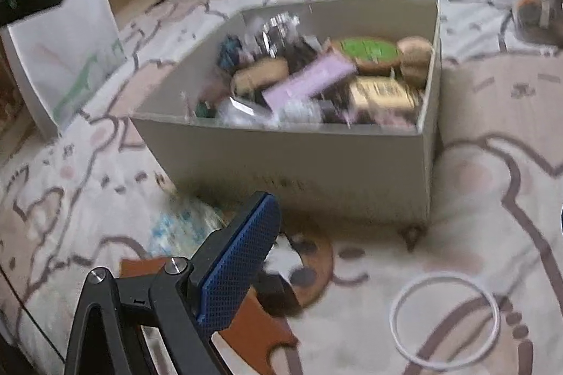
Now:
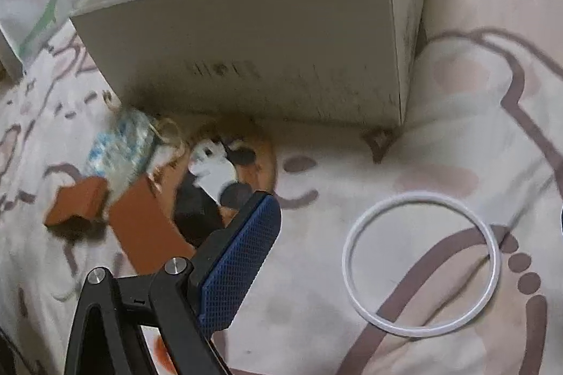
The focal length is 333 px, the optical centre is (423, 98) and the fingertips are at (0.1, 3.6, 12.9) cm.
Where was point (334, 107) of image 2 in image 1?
[378, 212]
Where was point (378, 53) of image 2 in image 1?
[413, 182]
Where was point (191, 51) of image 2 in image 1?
[258, 168]
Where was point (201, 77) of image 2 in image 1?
[265, 185]
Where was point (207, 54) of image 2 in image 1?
[270, 170]
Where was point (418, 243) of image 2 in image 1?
[443, 307]
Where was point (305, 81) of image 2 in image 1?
[356, 195]
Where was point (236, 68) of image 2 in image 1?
[300, 184]
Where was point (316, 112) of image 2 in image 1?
[363, 214]
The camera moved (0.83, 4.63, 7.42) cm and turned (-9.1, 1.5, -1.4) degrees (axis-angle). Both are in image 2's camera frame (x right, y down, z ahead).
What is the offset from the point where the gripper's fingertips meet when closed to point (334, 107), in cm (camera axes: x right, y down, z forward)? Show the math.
In image 1: (378, 212)
Lens distortion: too large to triangulate
Depth: about 20.5 cm
Right of the camera = (x - centre x) * depth / focal length = (334 - 423) * 20.5 / 333 = -5.5 cm
Down from the camera = (y - centre y) * depth / focal length = (107 - 98) * 20.5 / 333 = 0.6 cm
From the fingertips = (right, down, depth) - fingertips = (-5.5, 0.6, 20.5) - (0.1, 3.6, 12.9) = (-5.6, -3.0, 7.6) cm
Between the fingers? no
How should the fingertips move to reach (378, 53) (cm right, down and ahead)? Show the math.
In image 1: (413, 182)
Lens distortion: small
With the camera's turn undone = (413, 182) rotated by (9.1, -1.5, 1.4) degrees = (403, 127)
Disparity in y = 127 - 53 = 74 px
Pixels from centre = 127 - 98 = 29 px
Depth = (focal length * move down - pixels from centre * move ahead) / disparity = (333 * 4.63 - 29 * 7.42) / 74 = (1541.79 - 215.18) / 74 = 1326.61 / 74 = 17.9 cm
Right of the camera = (x - centre x) * depth / focal length = (378 - 423) * 17.9 / 333 = -2.4 cm
Down from the camera = (y - centre y) * depth / focal length = (53 - 98) * 17.9 / 333 = -2.4 cm
From the fingertips = (right, down, depth) - fingertips = (-2.4, -2.4, 17.9) - (0.1, 3.6, 12.9) = (-2.5, -6.0, 5.0) cm
Between the fingers? no
